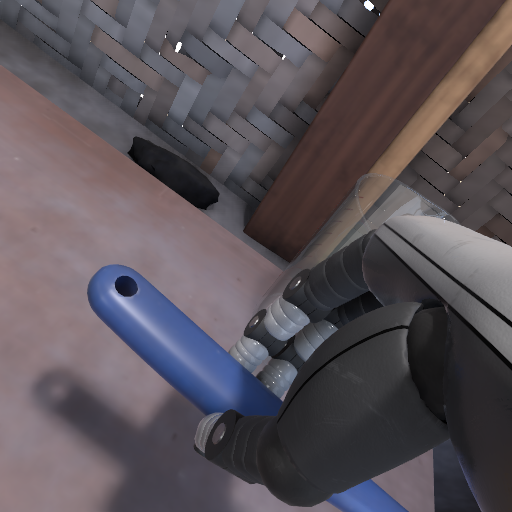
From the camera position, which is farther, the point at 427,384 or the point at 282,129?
the point at 282,129

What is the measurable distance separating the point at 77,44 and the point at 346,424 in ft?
1.70

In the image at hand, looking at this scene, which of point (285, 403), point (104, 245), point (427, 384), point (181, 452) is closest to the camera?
point (427, 384)

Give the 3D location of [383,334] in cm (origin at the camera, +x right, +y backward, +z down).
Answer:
(2.5, -8.3, 1.6)

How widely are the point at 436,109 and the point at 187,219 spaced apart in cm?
23.5

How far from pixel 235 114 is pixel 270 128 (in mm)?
41

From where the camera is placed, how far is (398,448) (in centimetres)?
8.3

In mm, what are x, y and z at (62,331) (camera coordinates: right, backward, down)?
(-121, -263, 47)

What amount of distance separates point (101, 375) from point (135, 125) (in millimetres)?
330

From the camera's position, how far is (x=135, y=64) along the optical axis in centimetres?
46.1

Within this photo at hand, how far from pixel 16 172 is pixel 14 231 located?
5.8cm

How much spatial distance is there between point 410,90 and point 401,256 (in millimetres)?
290

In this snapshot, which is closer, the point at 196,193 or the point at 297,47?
the point at 297,47

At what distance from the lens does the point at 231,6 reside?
1.302 feet

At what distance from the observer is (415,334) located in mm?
82

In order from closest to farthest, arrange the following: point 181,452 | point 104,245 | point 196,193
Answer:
point 181,452 < point 104,245 < point 196,193

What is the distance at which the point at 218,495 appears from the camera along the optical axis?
0.828 feet

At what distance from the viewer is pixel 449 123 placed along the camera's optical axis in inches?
15.53

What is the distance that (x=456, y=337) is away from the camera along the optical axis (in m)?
0.07

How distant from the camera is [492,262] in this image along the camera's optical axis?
8.1cm

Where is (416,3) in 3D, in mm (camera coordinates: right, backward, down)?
(119, -313, -187)

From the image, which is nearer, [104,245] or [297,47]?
[104,245]

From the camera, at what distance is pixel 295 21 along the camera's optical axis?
1.269ft
